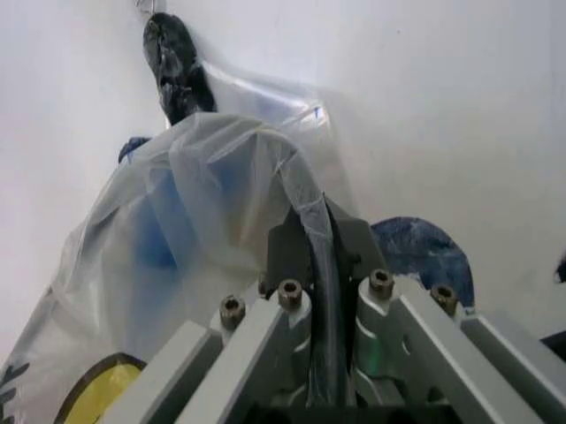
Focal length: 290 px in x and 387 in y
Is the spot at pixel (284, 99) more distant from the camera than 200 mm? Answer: Yes.
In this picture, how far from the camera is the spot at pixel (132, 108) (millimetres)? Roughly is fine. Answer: 372
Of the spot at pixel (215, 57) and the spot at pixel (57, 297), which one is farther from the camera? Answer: spot at pixel (215, 57)
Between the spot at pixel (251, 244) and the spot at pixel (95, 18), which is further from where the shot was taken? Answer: spot at pixel (95, 18)
